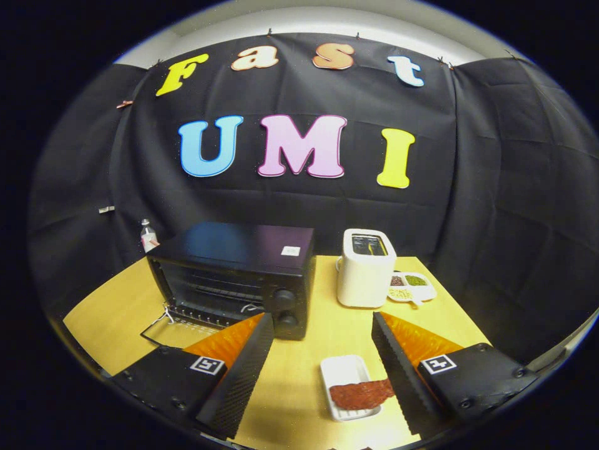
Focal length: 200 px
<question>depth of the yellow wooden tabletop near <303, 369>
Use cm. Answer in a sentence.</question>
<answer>Along the camera's viewing axis, the yellow wooden tabletop near <303, 369> is 26.5 centimeters out.</answer>
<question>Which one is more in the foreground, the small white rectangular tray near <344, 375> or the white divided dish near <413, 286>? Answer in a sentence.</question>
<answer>The small white rectangular tray near <344, 375> and the white divided dish near <413, 286> differ in depth, and the closer of them is the small white rectangular tray.</answer>
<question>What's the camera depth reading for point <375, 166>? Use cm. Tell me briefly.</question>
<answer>The camera sees point <375, 166> at a depth of 81.4 centimeters.</answer>
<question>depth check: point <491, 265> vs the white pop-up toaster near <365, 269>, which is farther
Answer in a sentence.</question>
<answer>Between the white pop-up toaster near <365, 269> and point <491, 265>, the one that lies farther from the camera is point <491, 265>.</answer>
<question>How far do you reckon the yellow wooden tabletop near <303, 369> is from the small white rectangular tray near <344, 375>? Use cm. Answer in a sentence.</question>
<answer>The segment joining the yellow wooden tabletop near <303, 369> and the small white rectangular tray near <344, 375> has a length of 7.3 centimeters.</answer>
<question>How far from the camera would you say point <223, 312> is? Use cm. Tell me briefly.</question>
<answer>The depth at point <223, 312> is 37.5 centimeters.</answer>
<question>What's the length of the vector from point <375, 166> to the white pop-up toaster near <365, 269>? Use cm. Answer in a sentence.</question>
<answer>The distance from point <375, 166> to the white pop-up toaster near <365, 269> is 59.7 centimeters.</answer>
